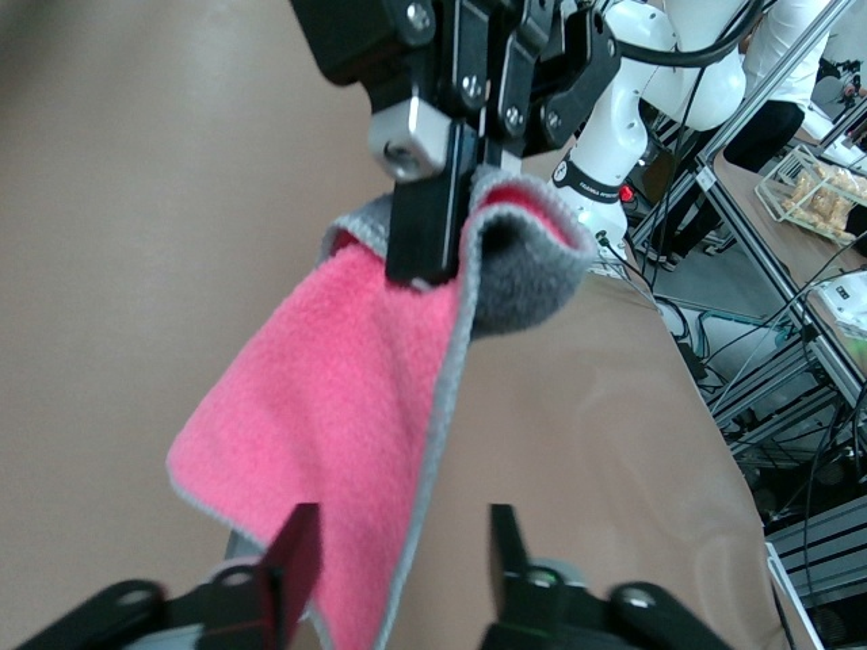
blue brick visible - Nope
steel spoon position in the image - Not in this picture
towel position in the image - column 340, row 393
